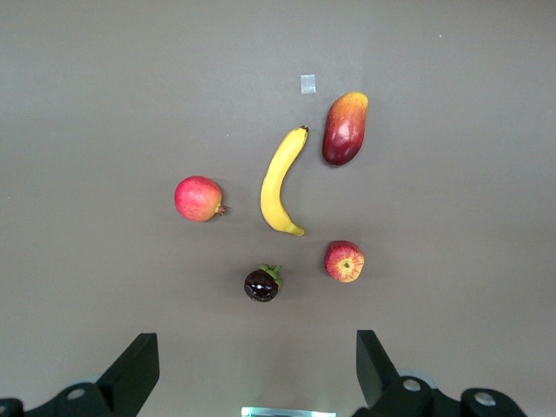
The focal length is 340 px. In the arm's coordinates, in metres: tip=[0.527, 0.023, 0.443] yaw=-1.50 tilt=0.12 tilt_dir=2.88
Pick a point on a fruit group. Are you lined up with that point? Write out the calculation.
Fruit group: pixel (344, 128)
Spot straight below the gripper: (284, 196)
Offset right in the picture ~ 0.096 m
Offset up in the picture ~ 0.114 m
Picture right, in the arm's axes = (cos(yaw), sin(yaw)) = (cos(-1.50), sin(-1.50)) = (0.071, -0.997)
Picture up, in the arm's axes = (-sin(yaw), cos(yaw)) = (0.997, 0.071)
Move = offset right * picture right + offset up * picture up = 0.096 * (0.071, -0.997) + 0.114 * (0.997, 0.071) = (0.120, -0.088) m
Goal = tip + move = (0.527, 0.023) + (0.120, -0.088) = (0.647, -0.065) m
Length of the move = sqrt(0.120**2 + (-0.088)**2) = 0.149 m
Lined up (within 0.02 m)? 0.149 >= 0.02, so no
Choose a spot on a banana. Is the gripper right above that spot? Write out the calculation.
Banana: pixel (274, 213)
Spot straight below the gripper: (284, 196)
Offset right in the picture ~ -0.017 m
Offset up in the picture ~ -0.024 m
Picture right, in the arm's axes = (cos(yaw), sin(yaw)) = (cos(-1.50), sin(-1.50)) = (0.071, -0.997)
Picture up, in the arm's axes = (-sin(yaw), cos(yaw)) = (0.997, 0.071)
Move = offset right * picture right + offset up * picture up = -0.017 * (0.071, -0.997) + (-0.024) * (0.997, 0.071) = (-0.025, 0.015) m
Goal = tip + move = (0.527, 0.023) + (-0.025, 0.015) = (0.502, 0.038) m
Length of the move = sqrt((-0.025)**2 + 0.015**2) = 0.029 m
Lined up (within 0.02 m)? 0.029 >= 0.02, so no
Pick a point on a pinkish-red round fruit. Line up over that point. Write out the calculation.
Pinkish-red round fruit: pixel (197, 195)
Spot straight below the gripper: (284, 196)
Offset right in the picture ~ -0.139 m
Offset up in the picture ~ 0.013 m
Picture right, in the arm's axes = (cos(yaw), sin(yaw)) = (cos(-1.50), sin(-1.50)) = (0.071, -0.997)
Picture up, in the arm's axes = (-sin(yaw), cos(yaw)) = (0.997, 0.071)
Move = offset right * picture right + offset up * picture up = -0.139 * (0.071, -0.997) + 0.013 * (0.997, 0.071) = (0.003, 0.140) m
Goal = tip + move = (0.527, 0.023) + (0.003, 0.140) = (0.530, 0.163) m
Length of the move = sqrt(0.003**2 + 0.140**2) = 0.140 m
Lined up to begin with (within 0.02 m)? 0.140 >= 0.02, so no
